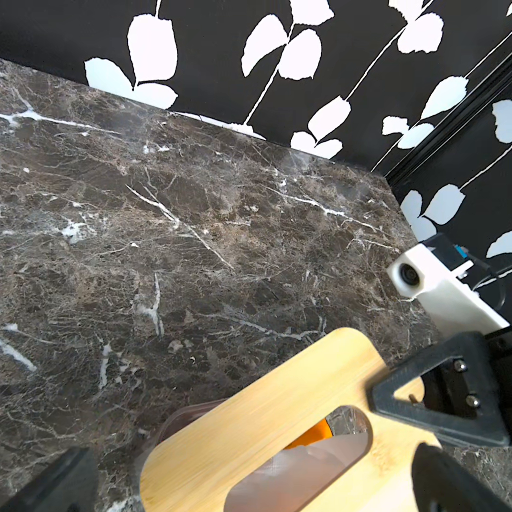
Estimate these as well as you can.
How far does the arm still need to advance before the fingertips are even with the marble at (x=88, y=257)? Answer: around 9.9 inches
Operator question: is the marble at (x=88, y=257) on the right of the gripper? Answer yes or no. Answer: no
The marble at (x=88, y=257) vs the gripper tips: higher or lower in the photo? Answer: higher
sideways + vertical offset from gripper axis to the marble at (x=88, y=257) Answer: left by 6.9 inches and down by 1.9 inches
